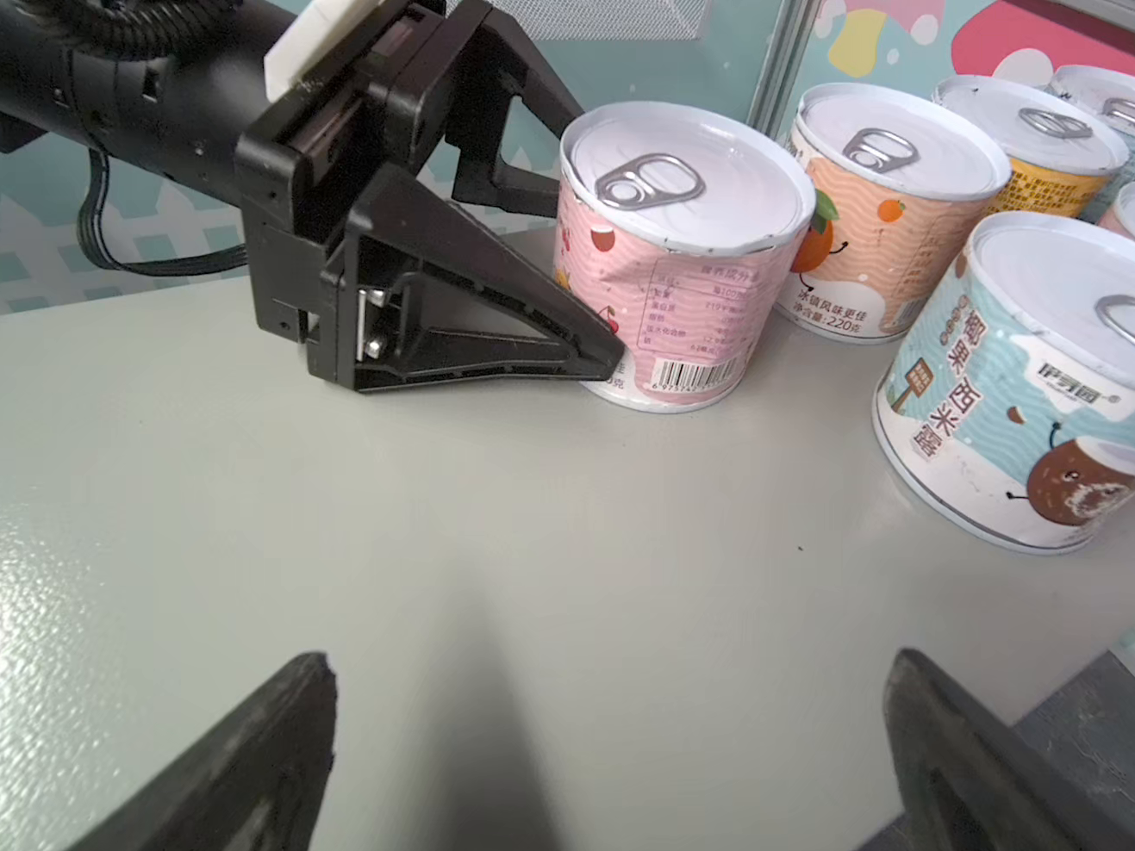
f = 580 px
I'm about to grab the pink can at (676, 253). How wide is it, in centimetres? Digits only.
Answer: 6.9
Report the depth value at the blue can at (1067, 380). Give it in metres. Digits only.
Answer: 0.139
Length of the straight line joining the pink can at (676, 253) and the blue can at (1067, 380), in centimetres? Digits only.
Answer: 9.8
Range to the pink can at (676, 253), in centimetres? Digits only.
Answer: 15.2
